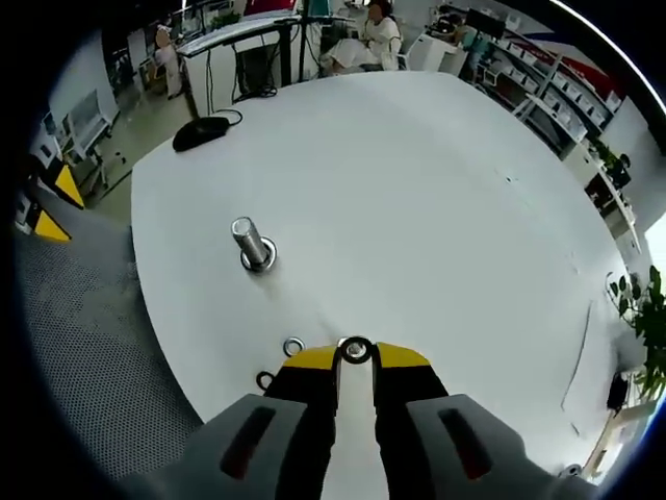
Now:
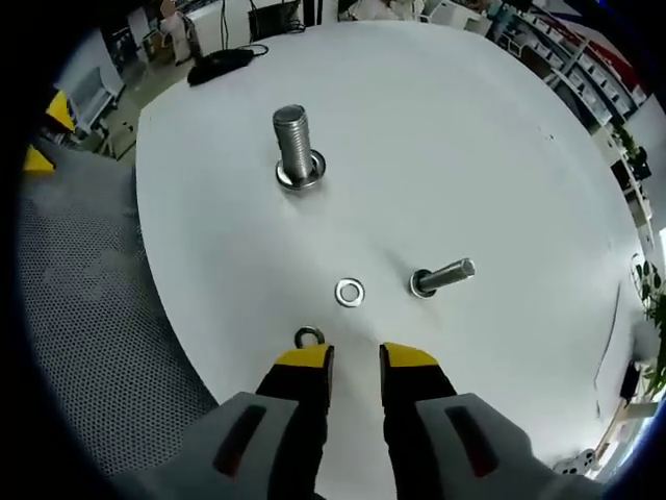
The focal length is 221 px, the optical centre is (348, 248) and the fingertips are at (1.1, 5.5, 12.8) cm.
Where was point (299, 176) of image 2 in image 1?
[257, 262]
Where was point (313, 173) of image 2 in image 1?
[268, 258]
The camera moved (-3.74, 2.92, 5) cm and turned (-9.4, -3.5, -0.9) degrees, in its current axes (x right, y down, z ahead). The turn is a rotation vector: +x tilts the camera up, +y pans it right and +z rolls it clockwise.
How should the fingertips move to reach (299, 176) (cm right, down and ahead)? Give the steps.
Match in image 1: (257, 262)
Lens distortion: too large to triangulate
Estimated depth ≈ 14.2 cm
Right of the camera ≈ -3.4 cm
Down from the camera ≈ -4.9 cm
Offset = (right, down, depth) - fingertips = (-3.4, -4.9, 14.2) - (1.1, 5.5, 12.8) = (-4.5, -10.4, 1.4) cm
Is that point where the fingertips would close? no
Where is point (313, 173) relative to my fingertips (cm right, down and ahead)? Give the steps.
Match in image 1: (268, 258)
Lens distortion: too large to triangulate
Estimated depth ≈ 14.5 cm
Right of the camera ≈ -2.4 cm
Down from the camera ≈ -5.2 cm
Offset = (right, down, depth) - fingertips = (-2.4, -5.2, 14.5) - (1.1, 5.5, 12.8) = (-3.5, -10.7, 1.7) cm
Is that point where the fingertips would close? no
